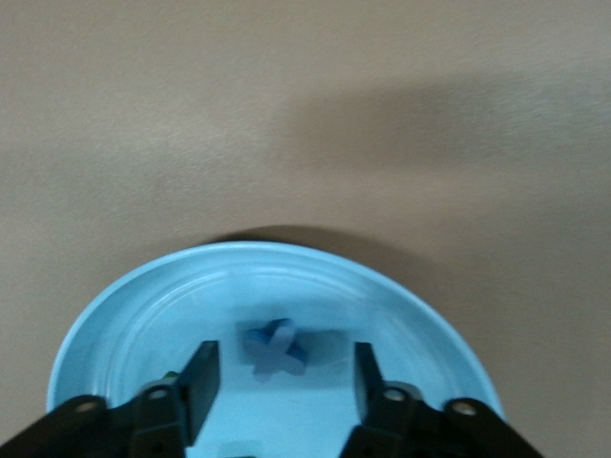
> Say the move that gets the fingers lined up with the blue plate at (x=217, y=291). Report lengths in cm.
left: 3.0 centimeters; up: 3.6 centimeters
